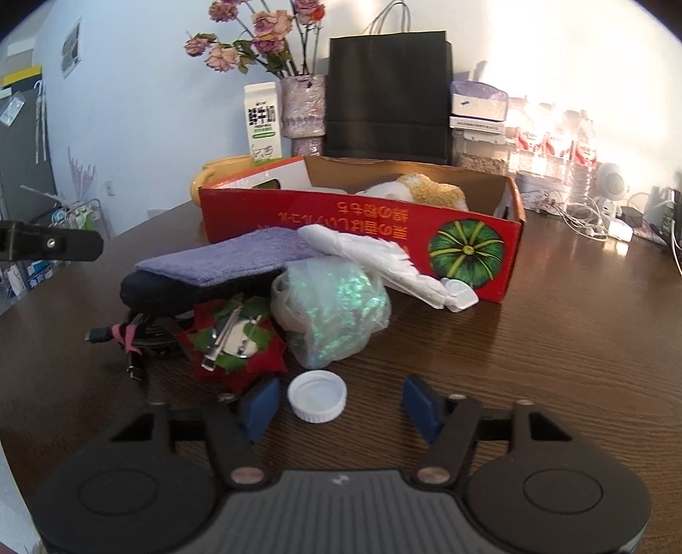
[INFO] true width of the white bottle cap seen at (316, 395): 3.1 centimetres.
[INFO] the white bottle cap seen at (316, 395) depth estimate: 16.0 centimetres.
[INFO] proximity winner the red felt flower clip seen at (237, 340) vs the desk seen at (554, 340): The red felt flower clip.
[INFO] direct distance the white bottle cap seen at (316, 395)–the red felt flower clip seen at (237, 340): 5.1 centimetres.
